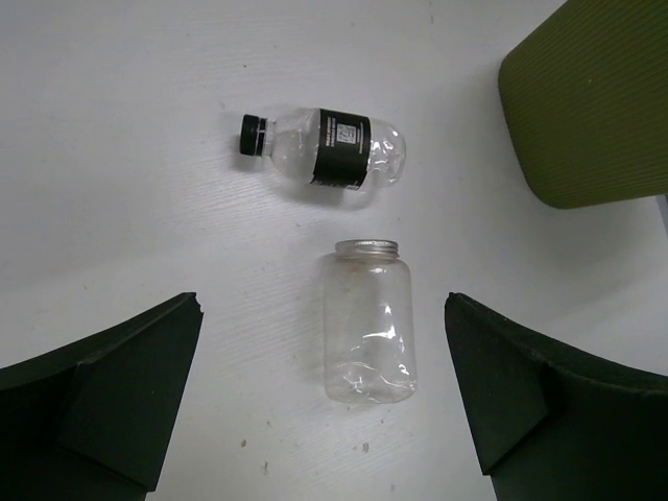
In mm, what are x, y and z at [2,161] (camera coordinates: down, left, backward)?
(-69, 244, -295)

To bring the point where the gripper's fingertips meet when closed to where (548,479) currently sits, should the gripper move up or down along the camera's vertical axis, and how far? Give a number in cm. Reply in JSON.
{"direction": "down", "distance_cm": 2.7}

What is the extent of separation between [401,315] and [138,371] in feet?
0.86

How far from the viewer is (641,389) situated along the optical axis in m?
0.06

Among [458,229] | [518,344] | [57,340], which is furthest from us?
[458,229]

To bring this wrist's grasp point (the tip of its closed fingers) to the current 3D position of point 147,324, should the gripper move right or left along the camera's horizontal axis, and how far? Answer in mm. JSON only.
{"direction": "left", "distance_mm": 46}

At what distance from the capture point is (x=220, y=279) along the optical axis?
0.34 metres

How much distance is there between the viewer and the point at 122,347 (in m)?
0.10

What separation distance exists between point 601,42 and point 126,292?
16.97 inches

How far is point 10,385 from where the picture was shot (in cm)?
7.0

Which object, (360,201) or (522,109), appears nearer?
(360,201)

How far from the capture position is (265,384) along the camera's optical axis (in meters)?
0.34

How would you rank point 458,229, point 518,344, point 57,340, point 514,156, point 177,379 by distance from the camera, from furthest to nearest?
1. point 514,156
2. point 458,229
3. point 57,340
4. point 177,379
5. point 518,344

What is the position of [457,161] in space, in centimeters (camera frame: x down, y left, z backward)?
(-9.9, -12.6, -42.5)

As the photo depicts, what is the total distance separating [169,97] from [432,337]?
0.32m

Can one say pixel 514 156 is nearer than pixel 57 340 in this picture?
No

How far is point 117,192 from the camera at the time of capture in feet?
1.04

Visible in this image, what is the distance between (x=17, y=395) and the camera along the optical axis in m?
0.07

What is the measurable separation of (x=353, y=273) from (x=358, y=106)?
0.17 m

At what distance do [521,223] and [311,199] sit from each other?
0.24 meters

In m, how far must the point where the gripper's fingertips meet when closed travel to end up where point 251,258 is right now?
0.21

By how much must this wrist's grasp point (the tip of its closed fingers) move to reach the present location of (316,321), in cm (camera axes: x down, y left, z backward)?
(4.2, 1.2, -21.2)

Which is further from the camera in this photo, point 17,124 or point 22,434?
point 17,124

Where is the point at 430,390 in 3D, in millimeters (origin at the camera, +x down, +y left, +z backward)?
(128, -89, -388)

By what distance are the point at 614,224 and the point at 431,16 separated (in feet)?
1.07

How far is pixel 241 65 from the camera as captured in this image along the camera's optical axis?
0.36 meters

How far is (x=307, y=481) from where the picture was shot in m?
0.34
